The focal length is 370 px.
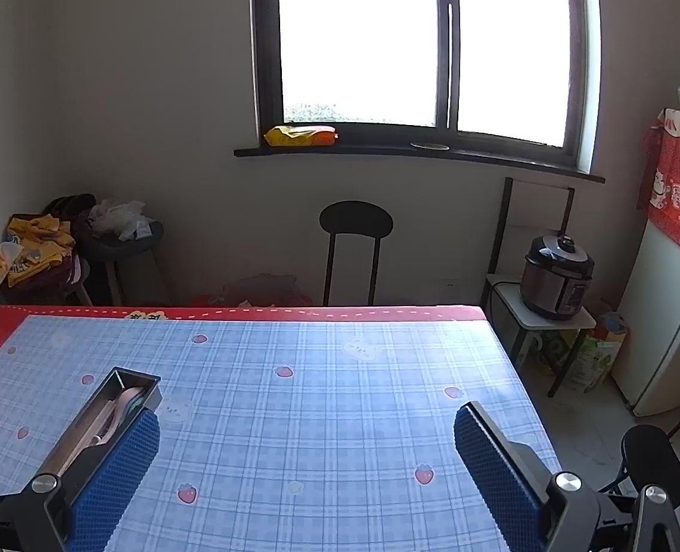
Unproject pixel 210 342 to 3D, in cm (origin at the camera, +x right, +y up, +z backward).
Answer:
(-23.2, -11.8, -62.1)

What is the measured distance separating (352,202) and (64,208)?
103.3 centimetres

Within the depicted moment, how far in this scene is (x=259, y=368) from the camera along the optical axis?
572 millimetres

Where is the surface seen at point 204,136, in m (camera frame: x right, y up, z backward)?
(-0.481, 0.519, -1.204)

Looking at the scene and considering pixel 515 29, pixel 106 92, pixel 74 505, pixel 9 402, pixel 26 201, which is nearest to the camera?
pixel 74 505

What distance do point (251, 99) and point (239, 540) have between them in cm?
126.7

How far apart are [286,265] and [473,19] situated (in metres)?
1.295

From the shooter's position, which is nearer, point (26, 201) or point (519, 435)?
point (519, 435)

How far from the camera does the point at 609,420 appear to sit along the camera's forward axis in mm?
1261

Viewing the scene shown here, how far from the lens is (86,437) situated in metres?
0.399

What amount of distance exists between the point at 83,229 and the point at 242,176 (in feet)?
1.995

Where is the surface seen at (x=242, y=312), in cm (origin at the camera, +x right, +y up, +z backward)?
(-19.2, -7.1, -70.7)

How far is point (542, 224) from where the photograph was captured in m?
1.422

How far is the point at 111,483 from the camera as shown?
0.071m

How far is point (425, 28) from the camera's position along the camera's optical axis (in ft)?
3.818

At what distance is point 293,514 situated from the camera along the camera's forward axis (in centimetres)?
35.5

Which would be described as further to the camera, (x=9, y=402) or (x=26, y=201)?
(x=26, y=201)

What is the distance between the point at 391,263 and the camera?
1481mm

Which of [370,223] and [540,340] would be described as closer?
[370,223]

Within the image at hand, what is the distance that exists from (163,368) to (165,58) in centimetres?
112.7

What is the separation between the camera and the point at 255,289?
1.430 m

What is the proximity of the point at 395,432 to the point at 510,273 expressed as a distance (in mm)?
1286

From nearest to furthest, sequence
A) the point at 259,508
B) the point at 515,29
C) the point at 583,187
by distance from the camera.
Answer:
the point at 259,508 < the point at 515,29 < the point at 583,187
